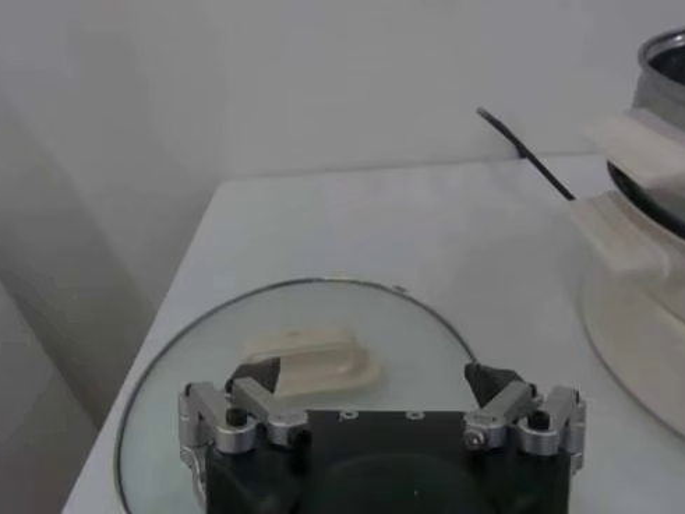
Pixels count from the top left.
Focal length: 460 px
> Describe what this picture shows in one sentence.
A gripper with two dark-tipped fingers is held over a round glass lid with a cream handle on a white table, with cream-coloured cookware partly visible on the right.
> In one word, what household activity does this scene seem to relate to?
Cooking
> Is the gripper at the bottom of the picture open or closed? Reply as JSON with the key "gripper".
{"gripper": "open"}
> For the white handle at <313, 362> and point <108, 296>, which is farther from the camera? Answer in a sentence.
Comparing the white handle at <313, 362> with point <108, 296>, the object at greater depth is point <108, 296>.
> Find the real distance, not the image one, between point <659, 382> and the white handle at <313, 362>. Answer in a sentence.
Measured point to point, point <659, 382> and the white handle at <313, 362> are 24.1 centimeters apart.
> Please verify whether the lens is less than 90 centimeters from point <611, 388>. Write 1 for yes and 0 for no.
1
